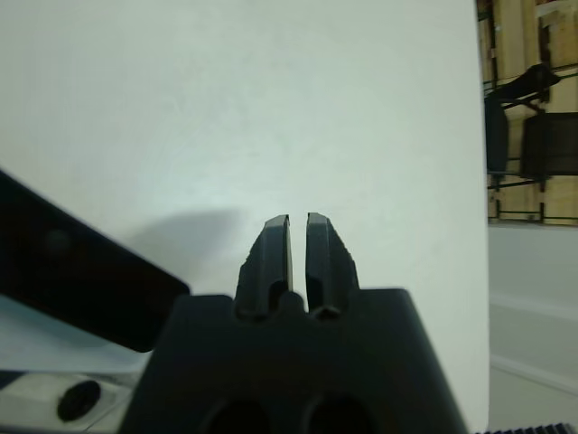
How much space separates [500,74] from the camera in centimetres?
191.5

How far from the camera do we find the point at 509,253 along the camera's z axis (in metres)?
2.10

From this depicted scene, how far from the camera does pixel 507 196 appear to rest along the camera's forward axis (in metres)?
2.16

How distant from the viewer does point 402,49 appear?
232 millimetres

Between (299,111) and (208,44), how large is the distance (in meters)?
0.06

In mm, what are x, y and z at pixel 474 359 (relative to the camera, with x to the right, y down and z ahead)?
(286, 207, 433)

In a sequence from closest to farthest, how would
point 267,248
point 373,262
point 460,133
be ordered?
point 267,248 < point 373,262 < point 460,133

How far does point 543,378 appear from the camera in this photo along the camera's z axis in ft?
6.85

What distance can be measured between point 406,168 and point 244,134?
0.17 m

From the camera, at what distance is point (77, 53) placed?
89 mm

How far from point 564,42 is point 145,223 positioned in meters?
2.91

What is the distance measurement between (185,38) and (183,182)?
61 millimetres

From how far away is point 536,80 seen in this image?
5.049 ft

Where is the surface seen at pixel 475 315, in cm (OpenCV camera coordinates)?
(27.8, 13.1, 41.9)

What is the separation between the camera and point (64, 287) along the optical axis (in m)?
0.09

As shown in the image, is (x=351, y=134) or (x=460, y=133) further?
(x=460, y=133)

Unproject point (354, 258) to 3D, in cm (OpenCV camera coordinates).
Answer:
(4.2, 2.0, 20.1)

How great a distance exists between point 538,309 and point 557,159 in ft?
3.74

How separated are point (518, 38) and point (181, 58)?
2.62 m

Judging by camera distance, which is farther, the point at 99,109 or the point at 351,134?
the point at 351,134

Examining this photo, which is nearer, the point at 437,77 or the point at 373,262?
the point at 373,262

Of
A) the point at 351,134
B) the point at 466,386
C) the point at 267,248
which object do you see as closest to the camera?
the point at 267,248

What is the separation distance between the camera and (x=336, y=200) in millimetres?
184
